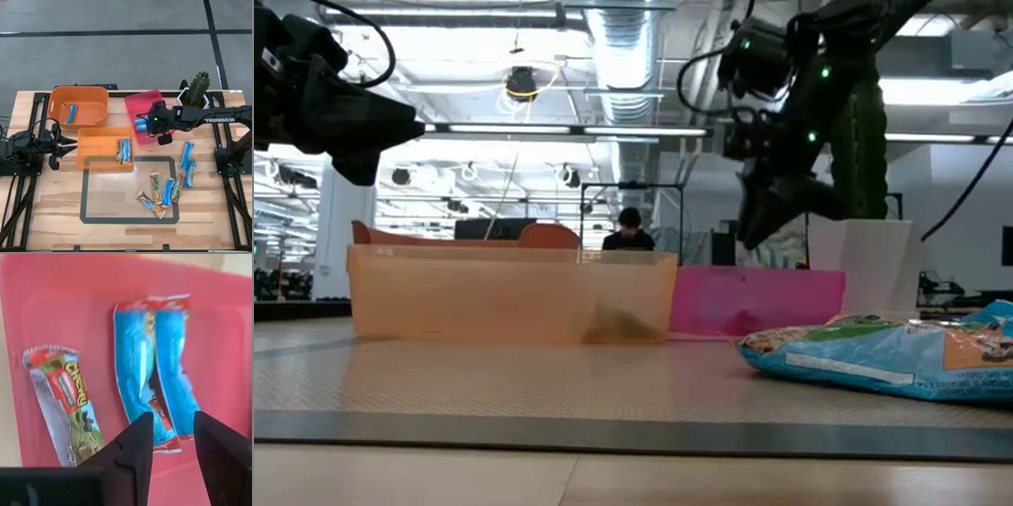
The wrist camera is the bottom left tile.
**L/R offset to the multicoloured bar seen at [65, 411] from the tips? A rough figure will do. Tell me briefly.**
It comes to 0.07 m to the left.

**Along the gripper's forward direction, how far do the fingertips have left to the multicoloured bar seen at [65, 411]? A rough figure will do. Tell me briefly.**
About 0.04 m.

